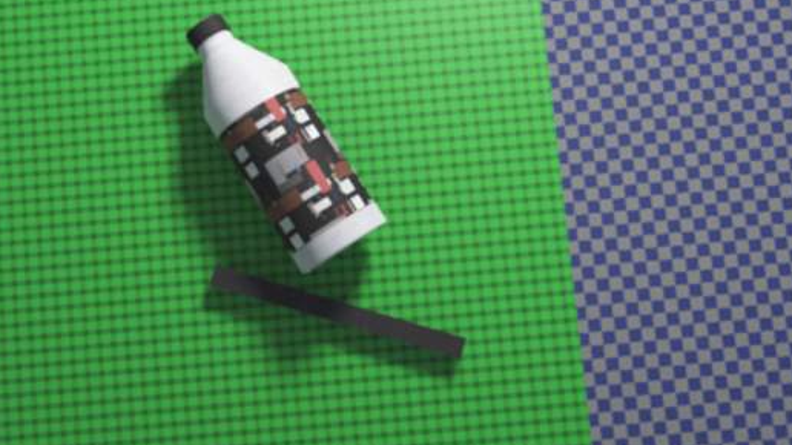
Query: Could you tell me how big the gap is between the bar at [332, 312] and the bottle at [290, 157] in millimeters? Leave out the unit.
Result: 14
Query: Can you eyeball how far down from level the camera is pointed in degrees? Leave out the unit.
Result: 84
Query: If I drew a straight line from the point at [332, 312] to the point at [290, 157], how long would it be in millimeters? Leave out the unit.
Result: 119
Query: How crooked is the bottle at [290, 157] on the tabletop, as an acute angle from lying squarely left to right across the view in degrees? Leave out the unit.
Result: 57
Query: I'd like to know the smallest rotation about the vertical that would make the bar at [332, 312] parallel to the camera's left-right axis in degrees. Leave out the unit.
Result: 16
